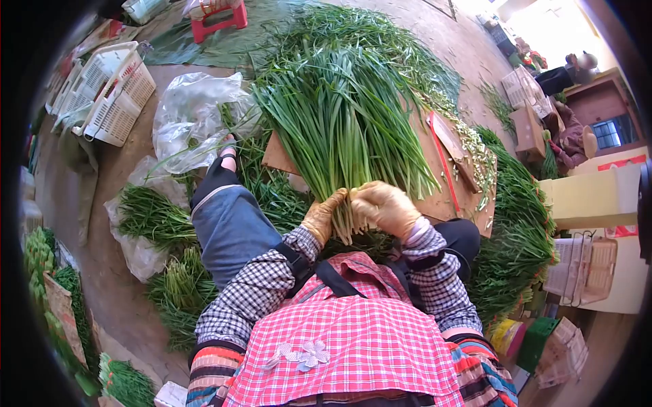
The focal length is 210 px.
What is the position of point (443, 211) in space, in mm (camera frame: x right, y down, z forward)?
(305, -2, 542)

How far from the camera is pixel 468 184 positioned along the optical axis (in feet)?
1.86

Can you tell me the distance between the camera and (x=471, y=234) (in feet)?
1.55

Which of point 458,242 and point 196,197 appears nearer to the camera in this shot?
point 196,197

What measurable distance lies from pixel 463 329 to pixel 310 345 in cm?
24.3

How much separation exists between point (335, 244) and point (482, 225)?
516 mm

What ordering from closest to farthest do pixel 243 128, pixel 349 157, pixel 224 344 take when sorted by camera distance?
pixel 224 344, pixel 349 157, pixel 243 128

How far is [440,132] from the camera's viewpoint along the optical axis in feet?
1.81

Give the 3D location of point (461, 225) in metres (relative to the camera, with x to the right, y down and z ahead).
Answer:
(0.332, 0.036, 0.486)

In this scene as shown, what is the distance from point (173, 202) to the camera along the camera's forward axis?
0.67 metres

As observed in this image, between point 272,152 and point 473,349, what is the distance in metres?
0.50

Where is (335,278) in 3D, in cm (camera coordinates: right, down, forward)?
(-0.2, 11.0, 33.3)

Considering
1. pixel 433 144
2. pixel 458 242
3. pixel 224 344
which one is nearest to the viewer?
pixel 224 344

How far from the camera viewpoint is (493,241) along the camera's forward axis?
0.78 metres

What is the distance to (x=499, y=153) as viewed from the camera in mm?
871

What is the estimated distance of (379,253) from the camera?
29.81 inches

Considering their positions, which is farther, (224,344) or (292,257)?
(292,257)

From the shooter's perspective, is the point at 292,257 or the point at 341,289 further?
the point at 292,257

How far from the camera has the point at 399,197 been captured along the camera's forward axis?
338 millimetres

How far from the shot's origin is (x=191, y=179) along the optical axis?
700mm

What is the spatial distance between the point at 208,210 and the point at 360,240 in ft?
1.69

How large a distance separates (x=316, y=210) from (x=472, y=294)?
88.6 cm

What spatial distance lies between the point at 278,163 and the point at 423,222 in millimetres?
312
